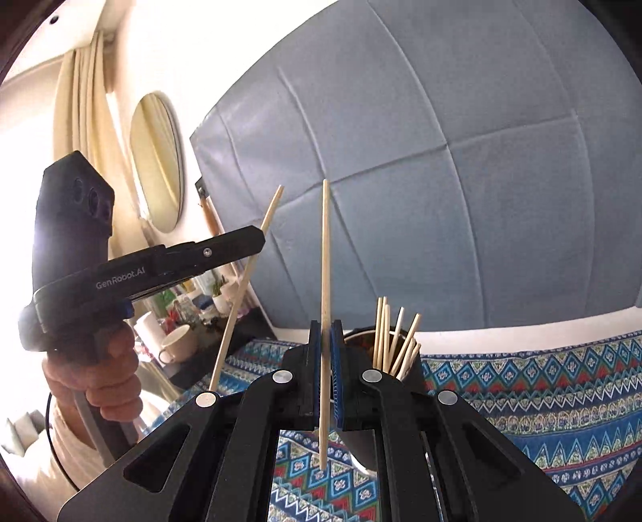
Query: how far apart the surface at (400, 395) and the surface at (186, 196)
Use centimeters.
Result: 83.1 centimeters
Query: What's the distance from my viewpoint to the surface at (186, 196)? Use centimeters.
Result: I'd estimate 70.0 centimeters.
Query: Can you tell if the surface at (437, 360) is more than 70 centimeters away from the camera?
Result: No.
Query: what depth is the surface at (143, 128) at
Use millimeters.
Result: Maybe 676 millimeters.
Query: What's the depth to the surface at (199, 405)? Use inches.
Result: That's 2.3 inches.
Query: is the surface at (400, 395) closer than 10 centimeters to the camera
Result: Yes.
